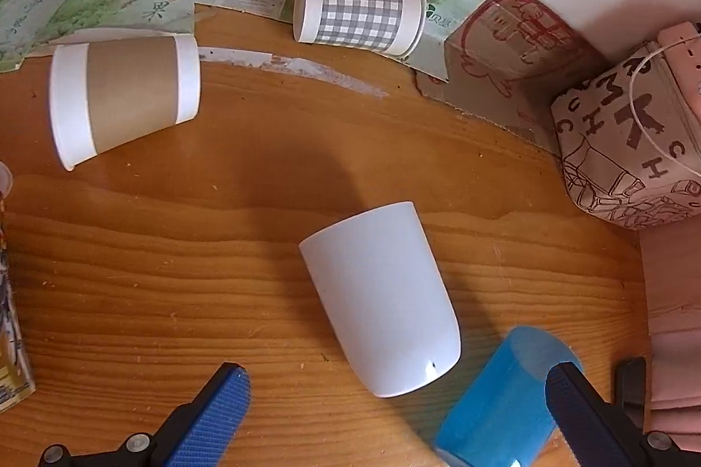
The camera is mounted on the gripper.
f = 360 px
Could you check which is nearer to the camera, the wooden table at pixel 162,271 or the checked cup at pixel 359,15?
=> The wooden table, I think.
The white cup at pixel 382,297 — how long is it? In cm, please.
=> It comes to about 8.8 centimeters.
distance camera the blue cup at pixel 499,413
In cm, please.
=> It's about 18.7 centimeters away.
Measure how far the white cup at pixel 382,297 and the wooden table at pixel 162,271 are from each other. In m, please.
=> Around 0.119 meters, point to point.
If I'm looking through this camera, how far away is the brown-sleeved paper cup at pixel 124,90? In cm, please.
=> The camera is 11.8 centimeters from the brown-sleeved paper cup at pixel 124,90.
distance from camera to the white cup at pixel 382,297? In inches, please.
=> 6.4 inches, roughly.
